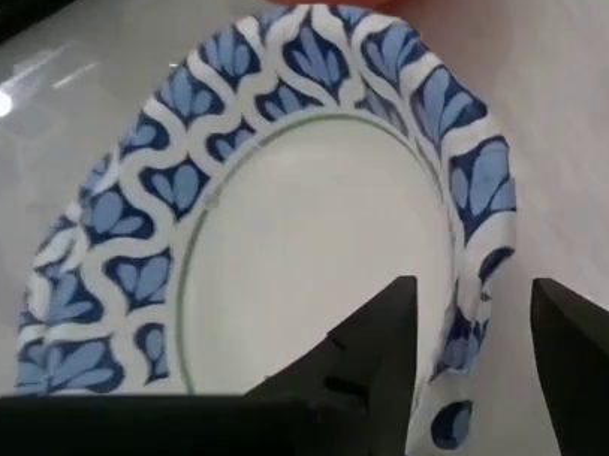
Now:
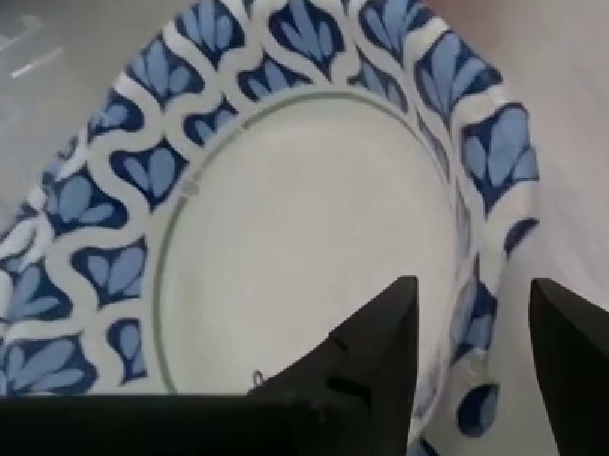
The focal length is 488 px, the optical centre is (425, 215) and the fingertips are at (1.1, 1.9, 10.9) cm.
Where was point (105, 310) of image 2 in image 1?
[133, 314]
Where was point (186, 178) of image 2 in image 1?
[208, 192]
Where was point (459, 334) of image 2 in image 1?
[439, 352]
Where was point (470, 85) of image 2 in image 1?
[457, 119]
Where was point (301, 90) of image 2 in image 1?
[313, 112]
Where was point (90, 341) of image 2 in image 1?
[119, 343]
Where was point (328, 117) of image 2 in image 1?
[338, 137]
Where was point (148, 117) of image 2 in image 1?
[174, 137]
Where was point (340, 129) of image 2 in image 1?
[350, 143]
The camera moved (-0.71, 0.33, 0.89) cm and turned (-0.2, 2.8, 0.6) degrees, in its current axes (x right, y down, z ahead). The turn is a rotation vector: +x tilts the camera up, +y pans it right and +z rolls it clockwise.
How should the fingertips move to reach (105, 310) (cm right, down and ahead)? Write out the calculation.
In image 1: (133, 314)
Lens distortion: small
Corrected for the turn = (133, 314) rotated by (0.2, -2.8, -0.6) degrees = (101, 319)
Disparity in y = 319 - 310 = 9 px, too small to triangulate
Depth by eye ≈ 19.2 cm
Right of the camera ≈ -12.8 cm
Down from the camera ≈ 3.8 cm
From the fingertips = (right, down, depth) - fingertips = (-12.8, 3.8, 19.2) - (1.1, 1.9, 10.9) = (-13.9, 1.9, 8.3) cm
Is that point where the fingertips would close? no
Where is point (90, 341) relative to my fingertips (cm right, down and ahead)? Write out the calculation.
In image 1: (119, 343)
Lens distortion: small
Corrected for the turn = (119, 343) rotated by (0.2, -2.8, -0.6) degrees = (86, 349)
Disparity in y = 349 - 341 = 8 px, too small to triangulate
Depth by eye ≈ 18.3 cm
Right of the camera ≈ -12.7 cm
Down from the camera ≈ 4.8 cm
From the fingertips = (right, down, depth) - fingertips = (-12.7, 4.8, 18.3) - (1.1, 1.9, 10.9) = (-13.8, 2.9, 7.4) cm
Is that point where the fingertips would close? no
